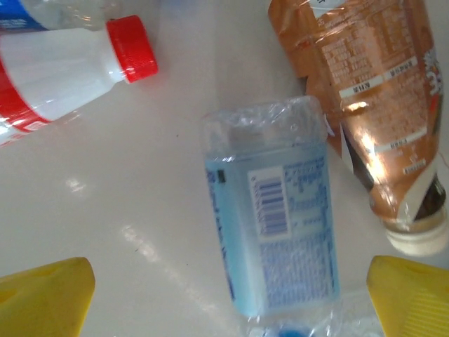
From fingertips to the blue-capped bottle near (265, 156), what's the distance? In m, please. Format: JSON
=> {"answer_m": 0.047}
